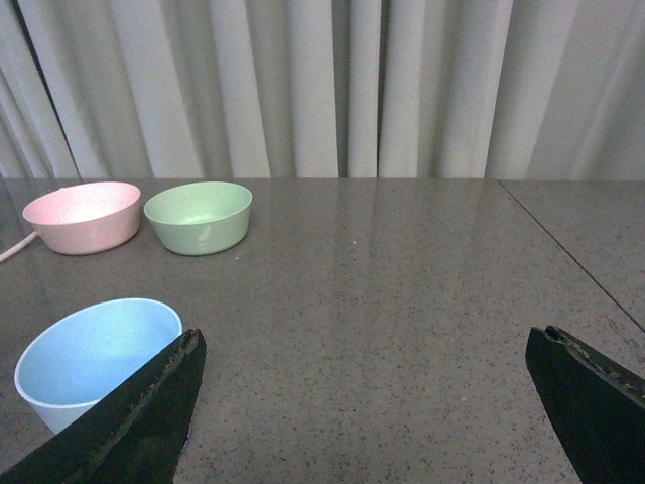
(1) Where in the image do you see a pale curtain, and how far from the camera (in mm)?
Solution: (404, 91), 577 millimeters
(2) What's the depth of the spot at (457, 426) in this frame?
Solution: 256 millimeters
